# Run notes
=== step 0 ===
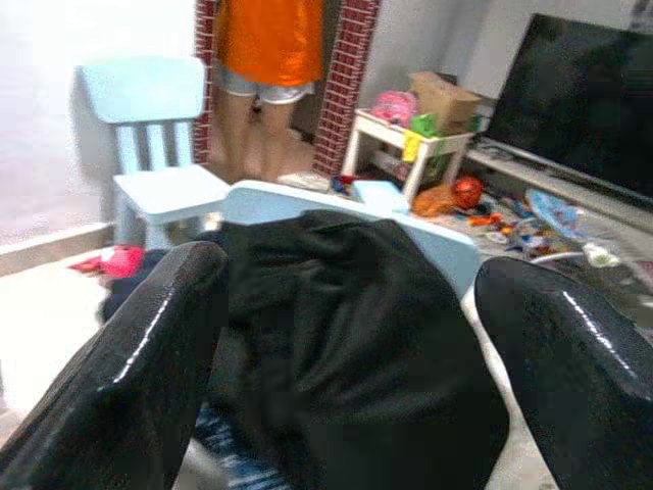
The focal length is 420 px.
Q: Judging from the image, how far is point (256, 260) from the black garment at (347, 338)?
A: Approximately 125 mm.
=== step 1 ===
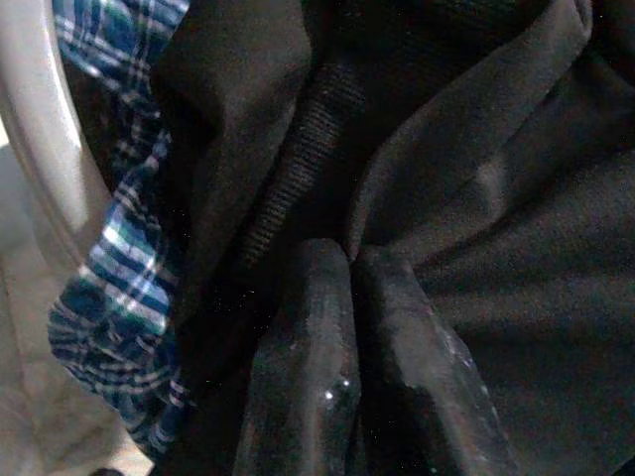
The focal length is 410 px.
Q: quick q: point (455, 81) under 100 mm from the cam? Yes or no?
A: yes
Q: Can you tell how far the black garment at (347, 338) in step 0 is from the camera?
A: It's about 308 mm away.
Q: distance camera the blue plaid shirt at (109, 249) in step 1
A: 99 mm, roughly.
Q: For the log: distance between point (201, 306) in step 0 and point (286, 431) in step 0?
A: Around 244 mm.
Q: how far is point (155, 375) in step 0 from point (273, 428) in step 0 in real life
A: Roughly 258 mm in a straight line.
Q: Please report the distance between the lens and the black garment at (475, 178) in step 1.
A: Roughly 93 mm.
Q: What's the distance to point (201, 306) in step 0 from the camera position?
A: 79 mm or so.
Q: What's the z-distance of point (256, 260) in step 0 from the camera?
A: That's 385 mm.
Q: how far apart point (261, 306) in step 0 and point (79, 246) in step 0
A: That's roughly 1254 mm.
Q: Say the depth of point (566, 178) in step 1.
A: Roughly 96 mm from the viewpoint.
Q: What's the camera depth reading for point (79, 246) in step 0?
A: I'd say 1344 mm.
